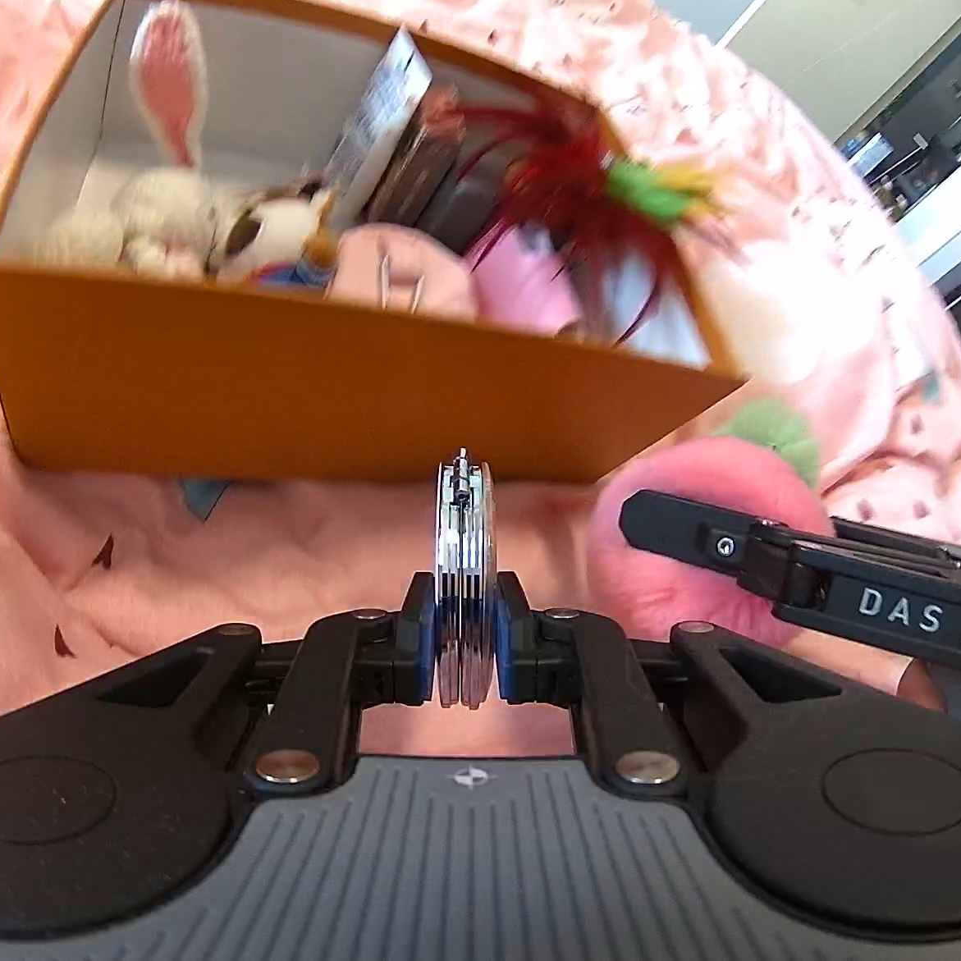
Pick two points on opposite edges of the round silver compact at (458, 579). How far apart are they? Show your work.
Actual size ≈ 1.3 cm
Opposite edges: (435, 579), (496, 579)
Size in pixels = 496 − 435 = 61 px
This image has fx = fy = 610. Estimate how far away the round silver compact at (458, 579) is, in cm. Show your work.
Distance from the camera = focal length × actual size ÷ size in pixels = 610 × 1.3 ÷ 61 = 13.0 cm
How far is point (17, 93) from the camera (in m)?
0.239
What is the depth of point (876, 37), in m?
1.572
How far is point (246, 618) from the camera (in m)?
0.216
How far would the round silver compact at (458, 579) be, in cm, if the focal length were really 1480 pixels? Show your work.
Distance from the camera = focal length × actual size ÷ size in pixels = 1480 × 1.3 ÷ 61 = 31.5 cm
